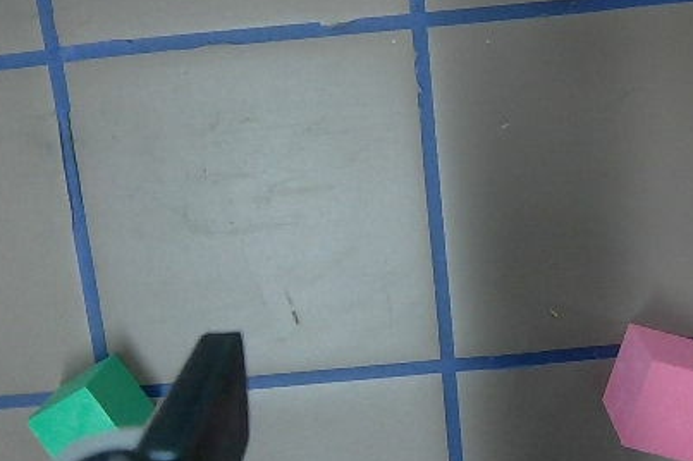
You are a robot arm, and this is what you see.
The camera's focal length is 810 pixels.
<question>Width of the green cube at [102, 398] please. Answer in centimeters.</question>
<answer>4.1 cm</answer>
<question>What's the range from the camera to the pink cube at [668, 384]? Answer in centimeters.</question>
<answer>49.1 cm</answer>
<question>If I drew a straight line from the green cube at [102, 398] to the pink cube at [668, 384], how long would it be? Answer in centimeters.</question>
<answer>35.8 cm</answer>
